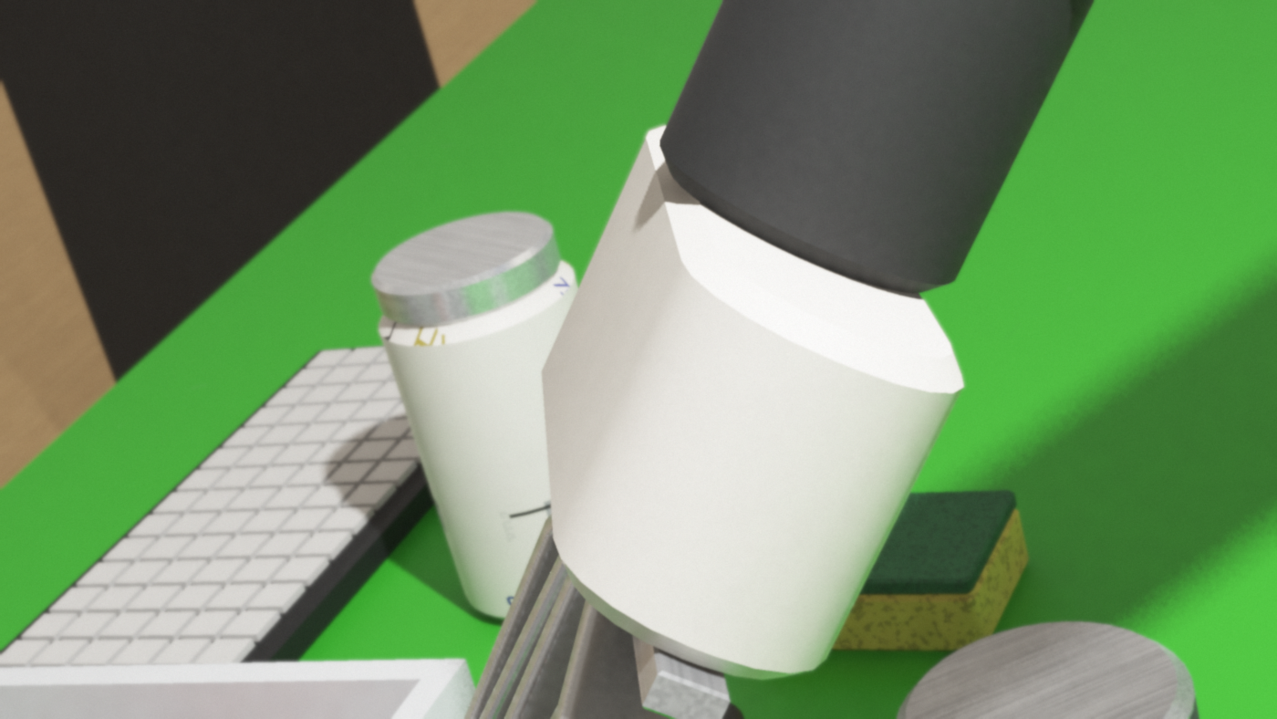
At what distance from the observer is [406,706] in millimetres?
665

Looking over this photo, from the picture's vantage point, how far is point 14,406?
11.283ft

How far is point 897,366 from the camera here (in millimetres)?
305

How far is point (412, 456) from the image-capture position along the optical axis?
3.173ft

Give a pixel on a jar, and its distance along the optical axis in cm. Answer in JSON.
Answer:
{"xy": [479, 382], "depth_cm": 80.2}

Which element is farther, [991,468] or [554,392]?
[991,468]

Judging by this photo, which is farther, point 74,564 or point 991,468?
point 74,564

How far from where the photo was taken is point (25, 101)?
2.328 metres

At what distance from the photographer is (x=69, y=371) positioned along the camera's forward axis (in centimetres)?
351.4

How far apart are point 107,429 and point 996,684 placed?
0.587 metres

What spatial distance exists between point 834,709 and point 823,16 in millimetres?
453

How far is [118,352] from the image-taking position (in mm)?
2438

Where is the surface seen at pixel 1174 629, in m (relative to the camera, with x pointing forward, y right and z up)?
(0.738, 0.169, -0.085)

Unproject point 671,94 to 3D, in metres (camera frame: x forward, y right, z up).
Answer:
(1.393, 0.020, 0.158)

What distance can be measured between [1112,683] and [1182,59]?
632mm

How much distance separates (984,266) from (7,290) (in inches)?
124.87

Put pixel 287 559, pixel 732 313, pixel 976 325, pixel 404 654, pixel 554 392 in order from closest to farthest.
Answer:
pixel 732 313 → pixel 554 392 → pixel 404 654 → pixel 287 559 → pixel 976 325

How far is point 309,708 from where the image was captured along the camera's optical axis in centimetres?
69.8
